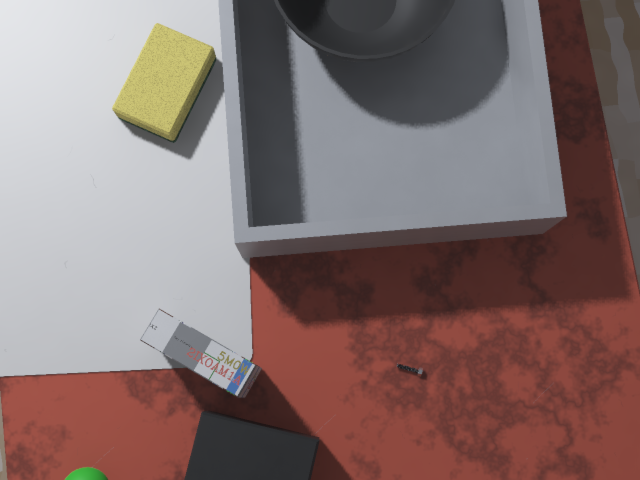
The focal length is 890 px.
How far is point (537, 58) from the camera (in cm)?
72.0
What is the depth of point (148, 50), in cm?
77.1
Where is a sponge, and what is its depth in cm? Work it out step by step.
Location: (165, 82)
Edges: (142, 128), (188, 36)
Span in pixels = √((188 - 142)² + (128 - 36)²) = 103 px
Real span ≈ 9.0 cm
Depth = focal length × real span / span in pixels = 890 × 9.0 / 103 = 77.8 cm
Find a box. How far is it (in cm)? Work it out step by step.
Location: (201, 354)
Edges: (192, 369), (210, 338)
Span in pixels = √((210 - 192)² + (369 - 338)²) = 36 px
Real span ≈ 2.7 cm
Depth = focal length × real span / span in pixels = 890 × 2.7 / 36 = 66.8 cm
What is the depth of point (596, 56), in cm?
160.9
